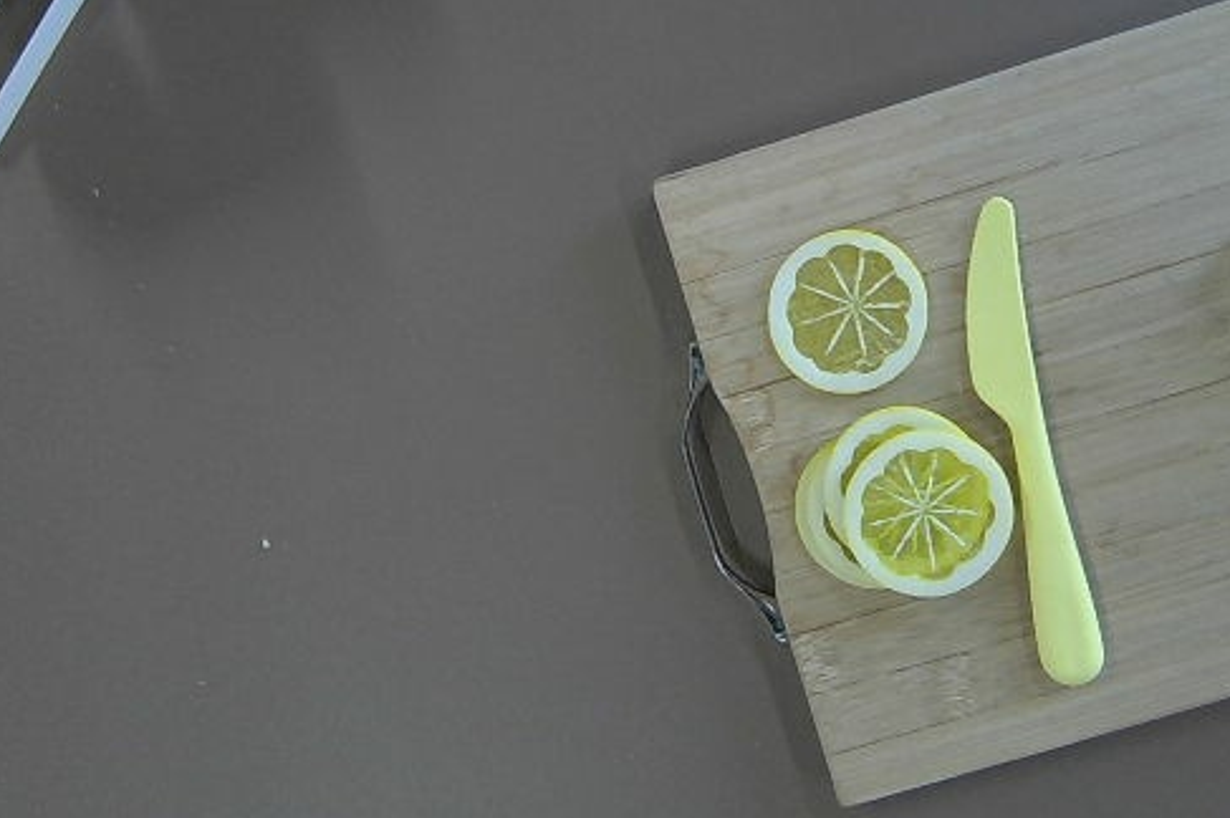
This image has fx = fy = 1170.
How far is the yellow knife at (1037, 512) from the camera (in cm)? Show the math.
Real span ~ 16.8 cm
Endpoints: (977, 224), (1073, 684)
Apparent span = sqrt((1073 - 977)**2 + (684 - 224)**2) = 470 px
Distance = focal length * real span / apparent span = 1170 * 16.8 / 470 = 41.8 cm
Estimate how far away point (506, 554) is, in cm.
45.0
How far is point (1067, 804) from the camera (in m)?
0.432
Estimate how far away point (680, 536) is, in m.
0.447
